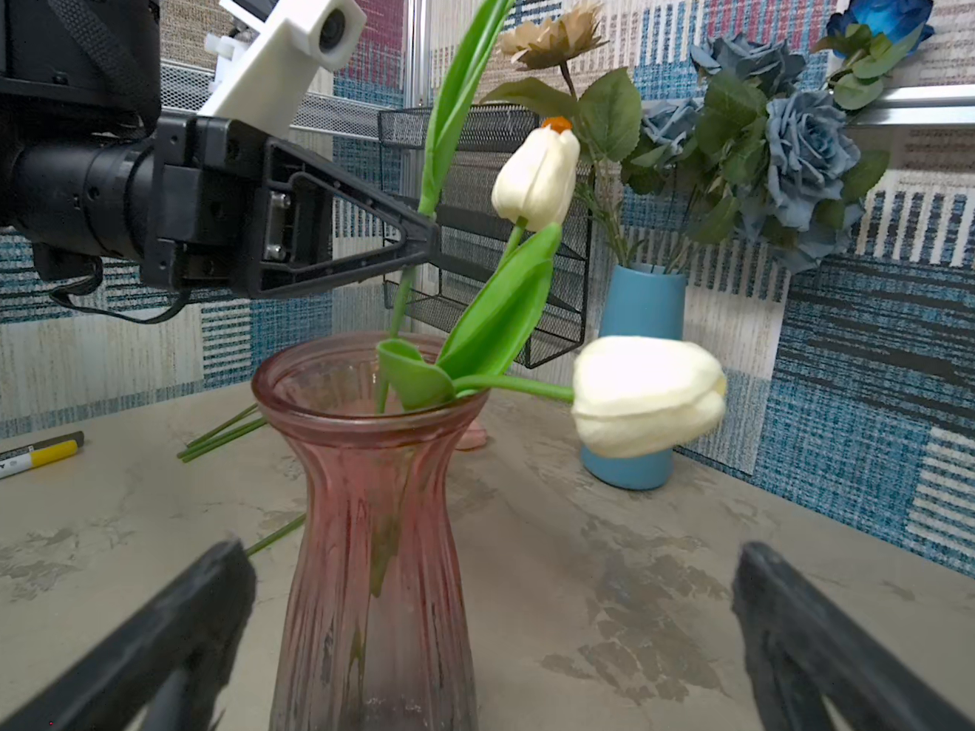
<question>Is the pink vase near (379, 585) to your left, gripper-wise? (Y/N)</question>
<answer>Y.</answer>
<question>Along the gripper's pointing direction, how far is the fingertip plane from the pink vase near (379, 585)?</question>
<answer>Roughly 68 millimetres ahead of the tips.</answer>
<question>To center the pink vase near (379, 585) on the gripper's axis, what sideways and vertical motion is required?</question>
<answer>The gripper should go 43 millimetres left and 100 millimetres down.</answer>
